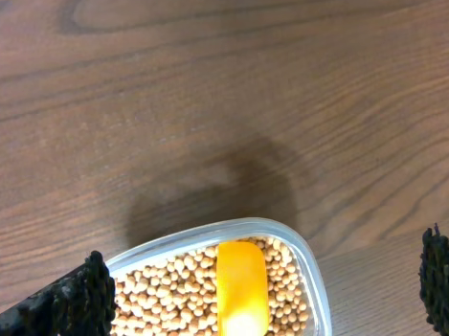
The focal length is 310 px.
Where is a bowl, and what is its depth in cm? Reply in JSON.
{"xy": [190, 239], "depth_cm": 20.1}
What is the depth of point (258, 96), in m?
0.268
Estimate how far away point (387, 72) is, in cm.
27.7
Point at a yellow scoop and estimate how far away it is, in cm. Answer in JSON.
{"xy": [243, 315], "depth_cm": 17.8}
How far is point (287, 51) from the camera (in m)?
0.268
